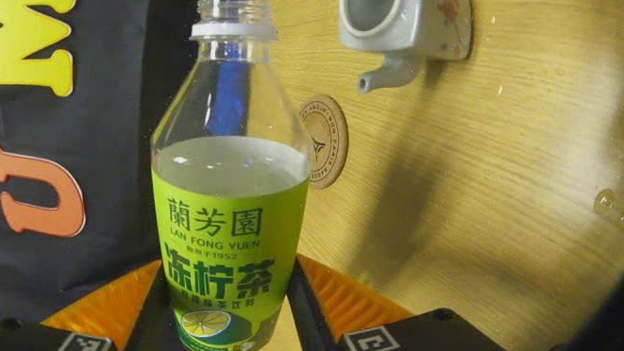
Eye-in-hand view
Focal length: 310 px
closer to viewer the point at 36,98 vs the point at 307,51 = The point at 307,51.
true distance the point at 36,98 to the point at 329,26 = 61 cm.
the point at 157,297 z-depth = 10 cm.
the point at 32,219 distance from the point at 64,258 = 16 cm.
